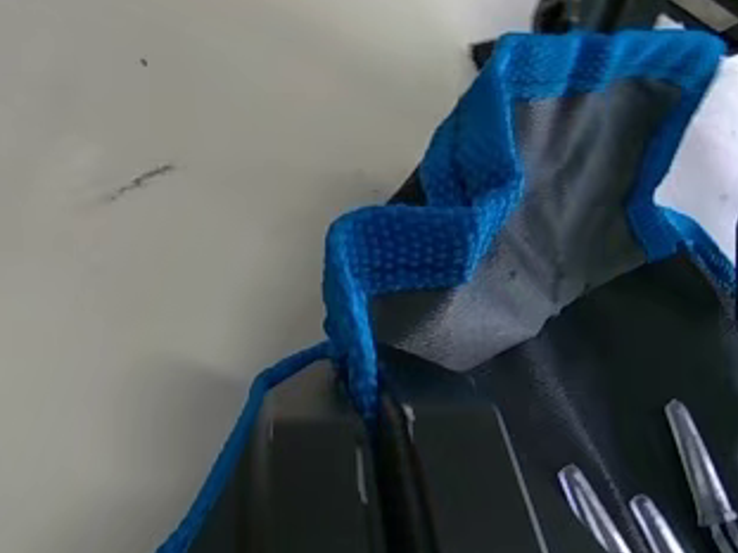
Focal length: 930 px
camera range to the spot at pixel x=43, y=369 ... 4.5 inches
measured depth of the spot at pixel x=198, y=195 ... 5.6 inches
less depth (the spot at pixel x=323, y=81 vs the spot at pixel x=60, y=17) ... the spot at pixel x=60, y=17
